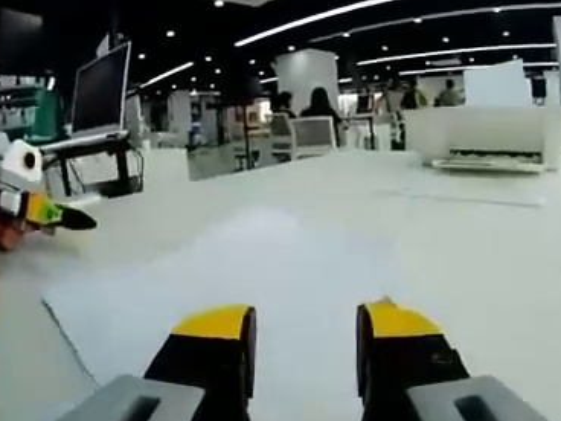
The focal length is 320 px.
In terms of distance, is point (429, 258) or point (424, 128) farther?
point (424, 128)

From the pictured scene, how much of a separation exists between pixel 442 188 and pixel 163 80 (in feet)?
18.489

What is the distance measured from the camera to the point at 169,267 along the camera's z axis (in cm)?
30.9

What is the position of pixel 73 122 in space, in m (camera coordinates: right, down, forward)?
(-0.715, -0.268, 0.913)

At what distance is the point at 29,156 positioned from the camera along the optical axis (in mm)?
339

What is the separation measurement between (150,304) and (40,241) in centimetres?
28.7

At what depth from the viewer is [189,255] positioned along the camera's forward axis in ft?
1.113

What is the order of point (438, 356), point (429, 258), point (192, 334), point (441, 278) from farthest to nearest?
point (429, 258)
point (441, 278)
point (192, 334)
point (438, 356)

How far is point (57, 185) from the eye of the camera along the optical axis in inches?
59.46

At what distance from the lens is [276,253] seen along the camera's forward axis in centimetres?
33.0

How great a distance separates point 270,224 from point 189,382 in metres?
0.359

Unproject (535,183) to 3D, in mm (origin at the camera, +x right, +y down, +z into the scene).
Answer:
(479, -31, 469)

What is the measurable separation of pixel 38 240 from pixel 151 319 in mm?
316

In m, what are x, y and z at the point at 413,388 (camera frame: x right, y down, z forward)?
(0.029, 0.043, 0.062)

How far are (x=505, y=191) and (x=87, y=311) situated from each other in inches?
23.19

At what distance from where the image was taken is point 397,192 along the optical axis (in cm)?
53.8

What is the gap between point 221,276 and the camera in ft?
0.944

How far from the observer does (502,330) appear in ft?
0.519

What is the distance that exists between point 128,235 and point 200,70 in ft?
17.728

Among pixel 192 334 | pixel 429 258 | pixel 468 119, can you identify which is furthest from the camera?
pixel 468 119

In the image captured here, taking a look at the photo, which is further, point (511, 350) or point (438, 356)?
point (511, 350)

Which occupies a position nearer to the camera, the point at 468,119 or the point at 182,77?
the point at 468,119

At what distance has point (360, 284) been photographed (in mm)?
254
